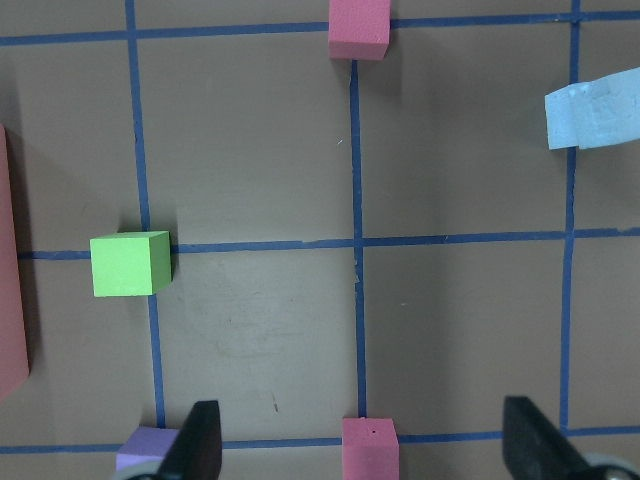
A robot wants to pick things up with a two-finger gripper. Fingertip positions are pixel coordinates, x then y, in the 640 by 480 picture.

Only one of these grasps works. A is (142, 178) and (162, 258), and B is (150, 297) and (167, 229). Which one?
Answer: B

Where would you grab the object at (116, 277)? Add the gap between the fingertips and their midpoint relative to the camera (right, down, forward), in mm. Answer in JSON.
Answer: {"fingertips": [[131, 224], [135, 299]], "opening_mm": 81, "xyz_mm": [-203, 22, 498]}

